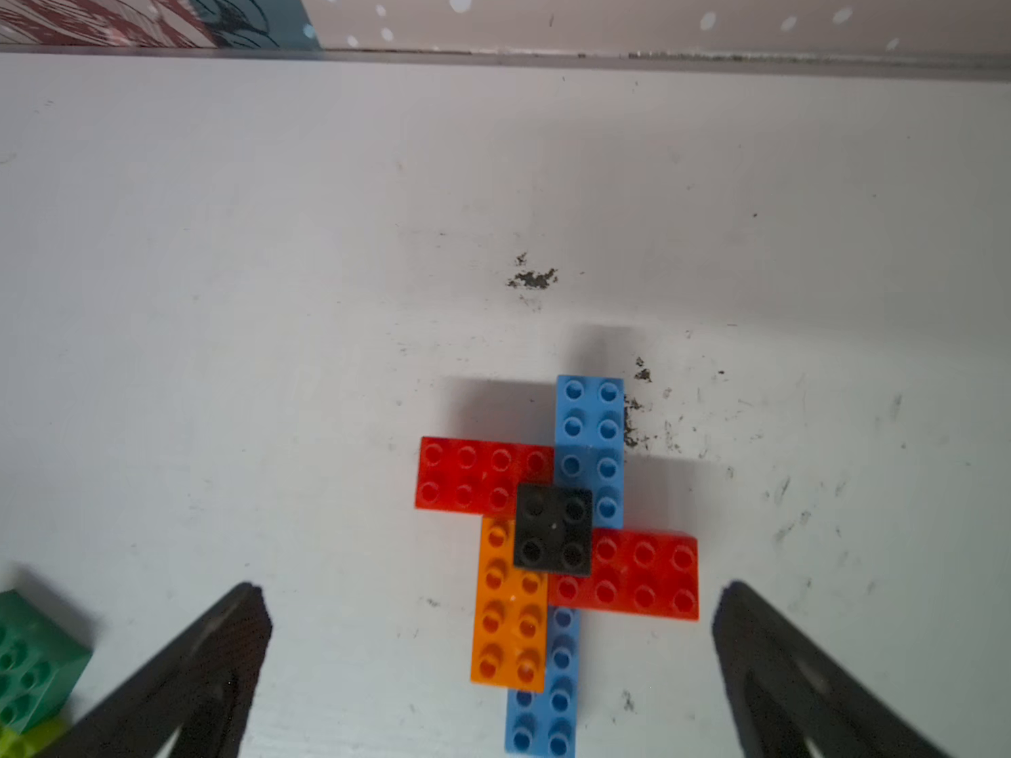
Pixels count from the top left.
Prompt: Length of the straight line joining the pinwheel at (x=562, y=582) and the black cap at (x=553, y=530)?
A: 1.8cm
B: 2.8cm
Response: B

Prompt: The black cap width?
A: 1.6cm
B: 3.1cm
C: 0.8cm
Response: B

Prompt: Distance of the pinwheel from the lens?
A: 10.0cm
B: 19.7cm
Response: B

